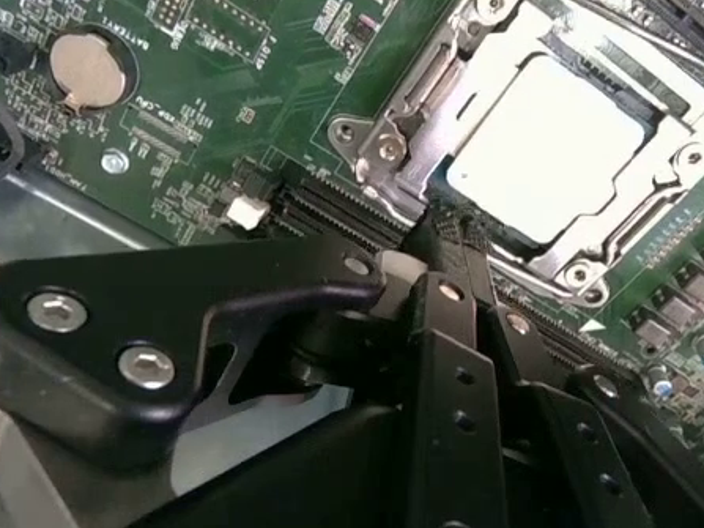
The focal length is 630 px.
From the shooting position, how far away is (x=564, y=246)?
0.180 m

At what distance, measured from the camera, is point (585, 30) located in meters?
0.154

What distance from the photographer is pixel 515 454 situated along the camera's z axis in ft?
0.298

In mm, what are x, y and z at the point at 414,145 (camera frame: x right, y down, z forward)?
(17, -32, 170)

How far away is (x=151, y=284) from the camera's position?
0.275 feet

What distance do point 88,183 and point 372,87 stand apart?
0.092 metres

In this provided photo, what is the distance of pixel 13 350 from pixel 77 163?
0.460 feet

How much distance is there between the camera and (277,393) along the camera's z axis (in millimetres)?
106

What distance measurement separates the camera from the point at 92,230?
194 millimetres

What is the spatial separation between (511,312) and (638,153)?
71 millimetres

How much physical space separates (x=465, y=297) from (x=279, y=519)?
6.6 centimetres

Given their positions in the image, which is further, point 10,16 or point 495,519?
point 10,16

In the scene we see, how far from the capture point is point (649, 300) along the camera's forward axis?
0.636ft

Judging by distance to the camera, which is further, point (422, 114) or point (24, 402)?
point (422, 114)

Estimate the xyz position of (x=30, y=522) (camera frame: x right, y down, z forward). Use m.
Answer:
(-0.035, 0.028, 0.070)

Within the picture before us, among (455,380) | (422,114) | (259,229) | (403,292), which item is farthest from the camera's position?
(259,229)

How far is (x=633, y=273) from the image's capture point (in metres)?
0.190
